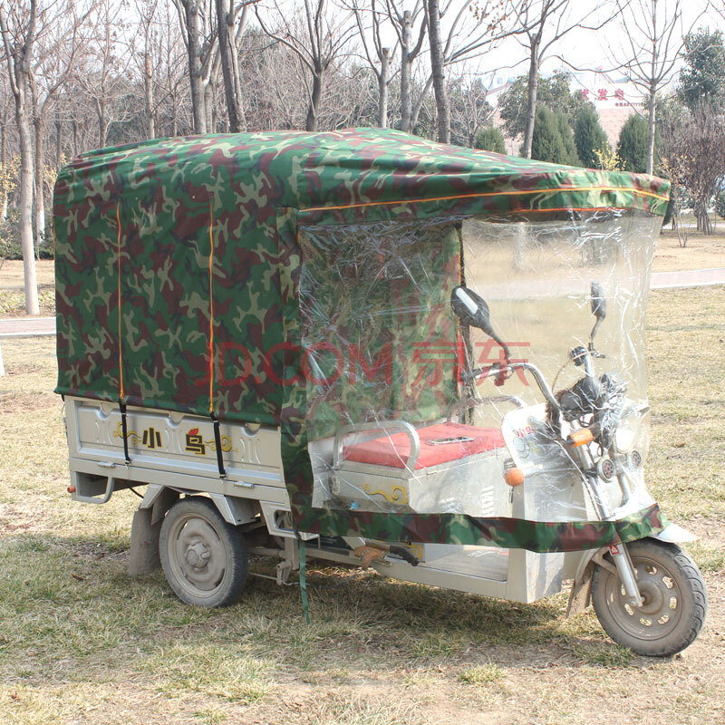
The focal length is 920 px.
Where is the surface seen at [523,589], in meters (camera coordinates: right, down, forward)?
(0.74, 1.05, 4.25)

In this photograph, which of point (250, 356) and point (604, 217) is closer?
point (604, 217)

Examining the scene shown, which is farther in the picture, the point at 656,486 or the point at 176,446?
the point at 656,486

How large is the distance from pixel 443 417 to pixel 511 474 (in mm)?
1052

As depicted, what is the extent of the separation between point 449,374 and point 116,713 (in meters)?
2.42

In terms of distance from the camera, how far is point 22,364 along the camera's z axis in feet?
45.3

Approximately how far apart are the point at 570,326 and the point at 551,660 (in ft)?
5.08

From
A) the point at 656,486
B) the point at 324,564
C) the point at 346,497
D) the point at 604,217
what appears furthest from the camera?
the point at 656,486

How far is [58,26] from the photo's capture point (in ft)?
68.0

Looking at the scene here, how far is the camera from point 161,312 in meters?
5.05

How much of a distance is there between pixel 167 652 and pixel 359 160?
8.40 ft

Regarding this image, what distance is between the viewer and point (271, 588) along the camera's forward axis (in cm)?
544

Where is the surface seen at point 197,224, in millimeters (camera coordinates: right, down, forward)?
(-873, -730, 4848)

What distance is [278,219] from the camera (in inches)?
178

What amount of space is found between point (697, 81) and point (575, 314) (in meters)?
47.3

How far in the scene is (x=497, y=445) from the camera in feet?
14.2

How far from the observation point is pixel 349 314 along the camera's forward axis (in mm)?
4613

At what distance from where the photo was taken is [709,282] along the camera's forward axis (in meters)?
21.8

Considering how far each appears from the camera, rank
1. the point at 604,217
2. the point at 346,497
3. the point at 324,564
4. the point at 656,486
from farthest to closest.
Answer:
1. the point at 656,486
2. the point at 324,564
3. the point at 346,497
4. the point at 604,217

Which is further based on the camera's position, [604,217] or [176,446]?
[176,446]

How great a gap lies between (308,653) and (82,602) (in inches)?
63.1

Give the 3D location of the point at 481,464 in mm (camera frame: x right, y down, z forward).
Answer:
(576, 493, 4441)

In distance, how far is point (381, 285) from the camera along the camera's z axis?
4.57 m
